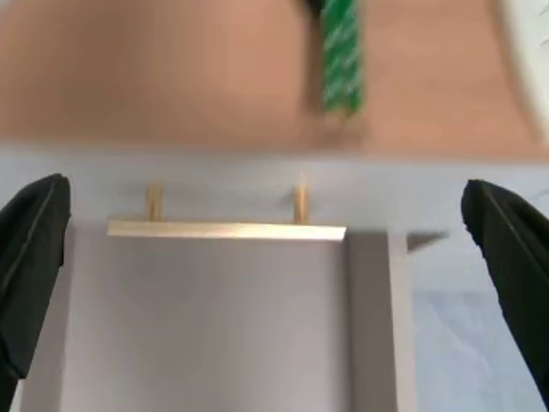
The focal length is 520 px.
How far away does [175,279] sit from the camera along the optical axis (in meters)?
0.569

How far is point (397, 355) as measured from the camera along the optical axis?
1.568 ft

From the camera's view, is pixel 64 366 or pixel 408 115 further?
pixel 64 366

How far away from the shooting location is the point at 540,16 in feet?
0.817

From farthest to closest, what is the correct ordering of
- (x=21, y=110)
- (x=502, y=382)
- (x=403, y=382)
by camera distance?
(x=502, y=382), (x=403, y=382), (x=21, y=110)

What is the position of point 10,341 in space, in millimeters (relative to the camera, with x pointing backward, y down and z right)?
(-96, 26, -51)

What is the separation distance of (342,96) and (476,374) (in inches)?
33.87

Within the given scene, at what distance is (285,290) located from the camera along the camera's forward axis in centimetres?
57.9

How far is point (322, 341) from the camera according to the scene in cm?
57.3

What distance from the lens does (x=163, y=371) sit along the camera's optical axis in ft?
1.801

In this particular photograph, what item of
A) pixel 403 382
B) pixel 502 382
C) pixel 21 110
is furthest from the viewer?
pixel 502 382

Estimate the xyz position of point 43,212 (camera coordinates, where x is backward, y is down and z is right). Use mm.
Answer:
(-112, 1, -52)

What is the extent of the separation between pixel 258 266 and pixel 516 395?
2.054 ft

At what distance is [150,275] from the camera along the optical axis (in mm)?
566

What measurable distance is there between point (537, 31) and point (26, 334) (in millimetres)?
247

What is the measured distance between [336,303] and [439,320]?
1.440 feet

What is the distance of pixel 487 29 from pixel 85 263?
0.465 meters

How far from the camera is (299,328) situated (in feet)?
1.881

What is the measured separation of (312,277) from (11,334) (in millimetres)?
500

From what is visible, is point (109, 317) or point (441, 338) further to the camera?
point (441, 338)

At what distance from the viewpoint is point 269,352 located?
565 millimetres

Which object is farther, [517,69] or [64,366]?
[64,366]

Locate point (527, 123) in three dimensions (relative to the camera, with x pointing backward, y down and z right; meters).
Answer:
(-0.231, -0.035, 0.107)
